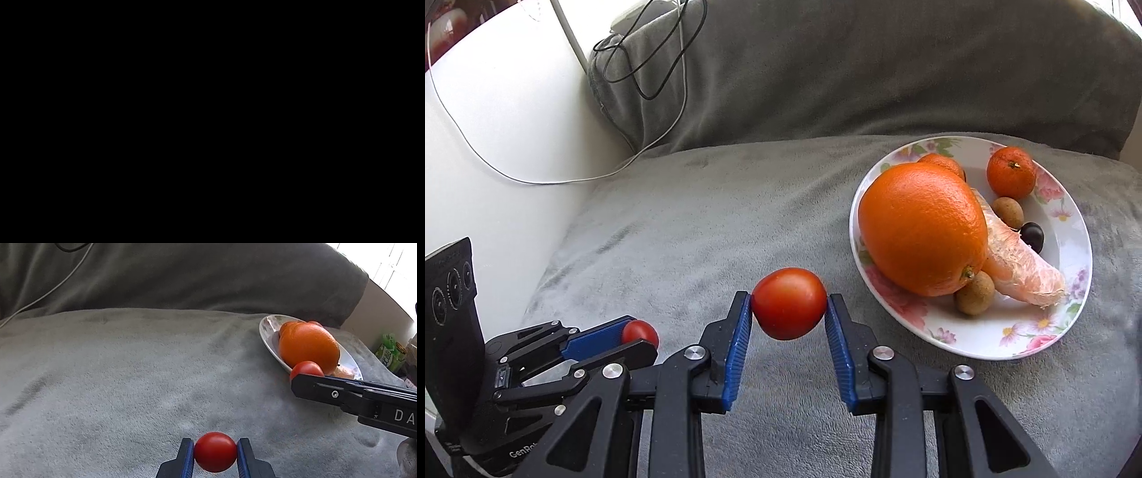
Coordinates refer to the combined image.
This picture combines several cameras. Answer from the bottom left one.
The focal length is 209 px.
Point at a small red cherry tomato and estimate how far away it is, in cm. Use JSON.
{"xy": [215, 451], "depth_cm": 11.1}
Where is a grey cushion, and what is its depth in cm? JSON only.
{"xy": [101, 385], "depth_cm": 17.2}
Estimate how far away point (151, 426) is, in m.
0.16
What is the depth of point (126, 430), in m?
0.15
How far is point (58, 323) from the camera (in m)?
0.21
